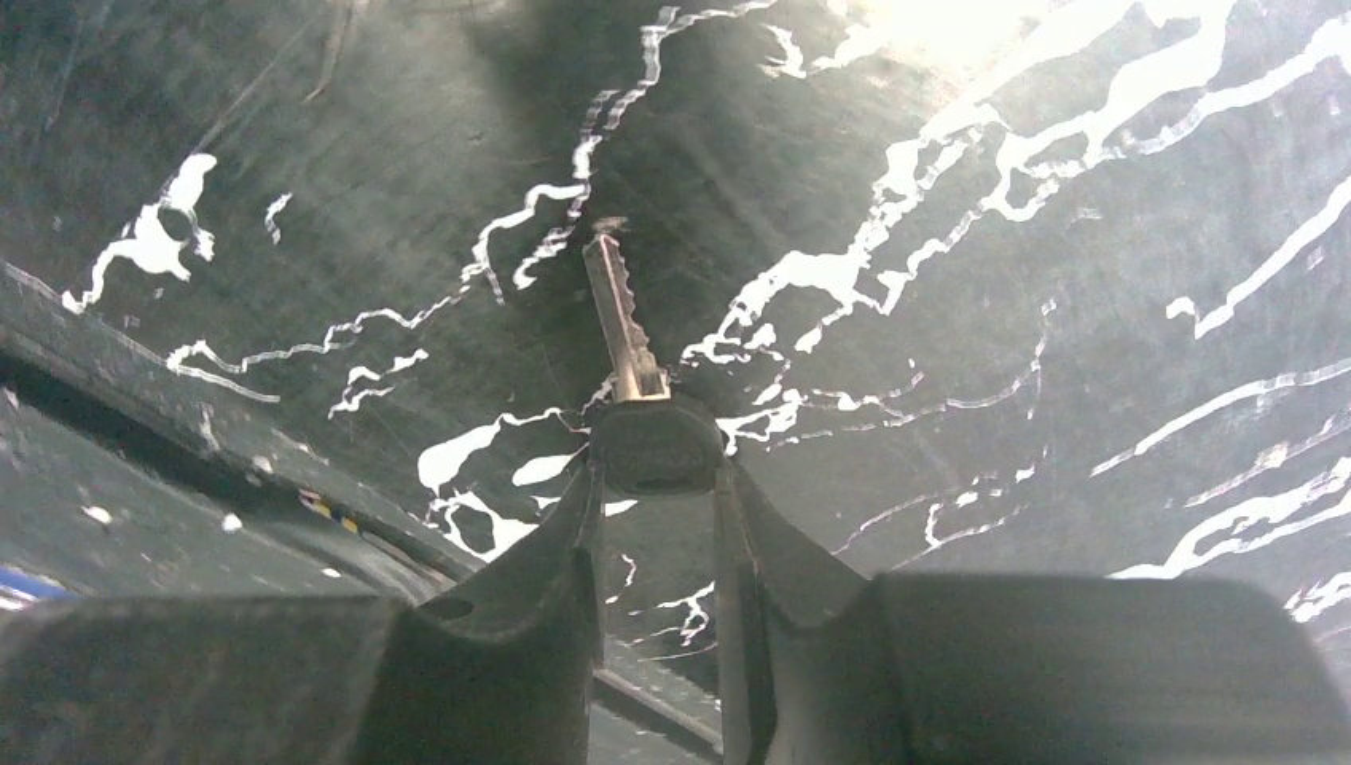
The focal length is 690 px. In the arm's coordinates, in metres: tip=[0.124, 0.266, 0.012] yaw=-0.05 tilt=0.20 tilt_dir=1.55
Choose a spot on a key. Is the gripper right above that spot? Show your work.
Key: pixel (634, 376)
Where the gripper would land: (640, 471)
Gap right in the image ≈ 0.001 m
Gap up in the image ≈ 0.029 m
Image right, in the arm's axes = (cos(yaw), sin(yaw)) = (cos(-0.05), sin(-0.05)) = (0.999, -0.050)
Image up, in the arm's axes = (-sin(yaw), cos(yaw)) = (0.050, 0.999)
Move = gap right × image right + gap up × image up = 0.001 × (0.999, -0.050) + 0.029 × (0.050, 0.999) = (0.002, 0.029) m
Goal = tip + move = (0.124, 0.266) + (0.002, 0.029) = (0.126, 0.295) m
Distance to move = √(0.002² + 0.029²) = 0.029 m
Lined up (within 0.02 m)? 0.029 ≥ 0.02, so no
